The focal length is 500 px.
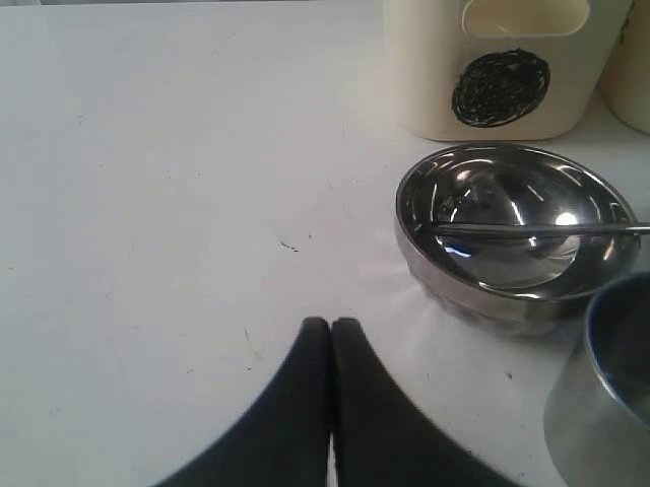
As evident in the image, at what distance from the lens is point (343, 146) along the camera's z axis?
40.5 centimetres

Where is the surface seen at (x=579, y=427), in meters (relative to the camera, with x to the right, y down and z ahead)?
(0.101, 0.082, 0.200)

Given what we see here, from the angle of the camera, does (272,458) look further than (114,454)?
No

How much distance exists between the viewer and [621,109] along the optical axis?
0.41 meters

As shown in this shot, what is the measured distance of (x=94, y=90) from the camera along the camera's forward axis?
488 millimetres

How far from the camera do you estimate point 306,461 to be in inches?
2.52

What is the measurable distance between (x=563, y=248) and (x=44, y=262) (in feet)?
0.98

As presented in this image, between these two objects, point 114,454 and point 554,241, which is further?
point 554,241

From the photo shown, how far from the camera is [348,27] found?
598 millimetres

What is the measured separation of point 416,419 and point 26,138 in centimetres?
44.5

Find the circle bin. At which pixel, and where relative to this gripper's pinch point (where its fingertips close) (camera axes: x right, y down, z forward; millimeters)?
[497,71], offset (117, -134, 225)

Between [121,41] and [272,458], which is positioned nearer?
[272,458]

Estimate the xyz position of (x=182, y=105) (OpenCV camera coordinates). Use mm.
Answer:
(-130, -107, 464)

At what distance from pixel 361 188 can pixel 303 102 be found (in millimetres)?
139

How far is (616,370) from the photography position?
0.715 ft

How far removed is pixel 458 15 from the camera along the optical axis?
315mm

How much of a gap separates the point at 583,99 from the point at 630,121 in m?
0.07

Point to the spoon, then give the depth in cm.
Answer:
[537,230], 25.7 cm

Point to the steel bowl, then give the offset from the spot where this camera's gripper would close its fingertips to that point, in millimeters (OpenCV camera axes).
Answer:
[508, 266], offset (96, -8, 146)

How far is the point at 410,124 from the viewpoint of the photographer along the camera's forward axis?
40.1cm
